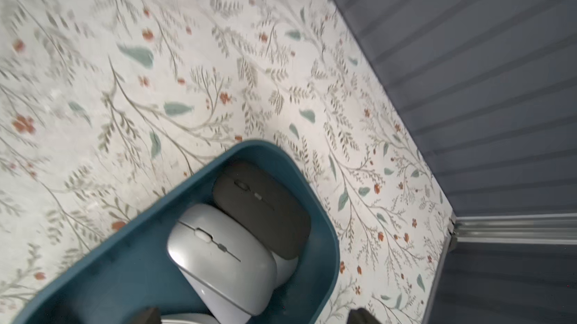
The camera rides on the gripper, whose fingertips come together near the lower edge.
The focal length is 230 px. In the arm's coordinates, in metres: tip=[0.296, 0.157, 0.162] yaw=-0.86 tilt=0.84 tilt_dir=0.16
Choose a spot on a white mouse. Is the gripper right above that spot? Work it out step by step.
White mouse: at (226, 264)
Where the gripper would land: (184, 279)
Error right in the picture ≈ 0.025 m
Error up in the picture ≈ 0.014 m
Picture right, in the arm's axes = (cos(yaw), sin(yaw)) = (cos(-0.86), sin(-0.86)) = (0.652, -0.758)
Picture up, in the arm's axes = (-sin(yaw), cos(yaw)) = (0.758, 0.652)
Move = error right × picture right + error up × picture up = 0.025 × (0.652, -0.758) + 0.014 × (0.758, 0.652) = (0.027, -0.010) m
Goal = tip + move = (0.296, 0.157) + (0.027, -0.010) = (0.323, 0.147) m
Length of the move = √(0.027² + (-0.010)²) = 0.029 m
Lined up (within 0.02 m)? 0.029 ≥ 0.02, so no
